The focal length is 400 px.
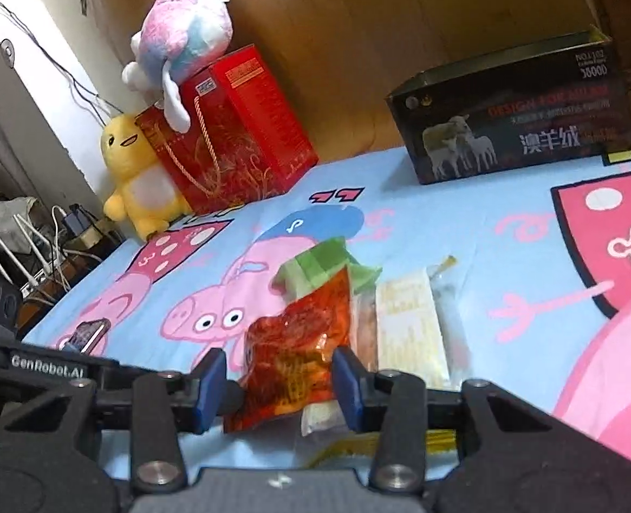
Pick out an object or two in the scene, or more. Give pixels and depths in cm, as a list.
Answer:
- pastel plush [179, 38]: 41.9 cm
- pale yellow packet [407, 330]: 16.8 cm
- yellow plush [135, 173]: 60.6 cm
- red gift bag [233, 129]: 49.9 cm

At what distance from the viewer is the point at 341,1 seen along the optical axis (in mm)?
421

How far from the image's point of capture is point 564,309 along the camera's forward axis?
163 millimetres

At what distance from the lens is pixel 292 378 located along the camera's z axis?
16.9cm

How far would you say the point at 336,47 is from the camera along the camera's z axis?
0.47 meters

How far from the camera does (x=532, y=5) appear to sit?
1.036 feet

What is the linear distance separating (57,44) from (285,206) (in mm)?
741

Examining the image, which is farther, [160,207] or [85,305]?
[160,207]

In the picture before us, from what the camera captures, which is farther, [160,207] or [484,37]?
[160,207]

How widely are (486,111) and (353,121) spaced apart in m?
0.28

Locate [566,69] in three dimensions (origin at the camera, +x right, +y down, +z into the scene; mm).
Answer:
(185, -134, 229)

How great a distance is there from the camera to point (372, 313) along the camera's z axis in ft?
0.61

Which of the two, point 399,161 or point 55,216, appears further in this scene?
point 55,216

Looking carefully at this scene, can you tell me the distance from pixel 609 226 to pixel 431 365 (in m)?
0.14

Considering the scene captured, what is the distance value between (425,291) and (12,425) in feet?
0.55

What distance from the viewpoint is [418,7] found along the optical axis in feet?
1.26

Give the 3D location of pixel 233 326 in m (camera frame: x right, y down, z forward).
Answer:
(-0.062, 0.053, 0.300)

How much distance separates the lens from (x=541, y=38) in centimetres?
33.7
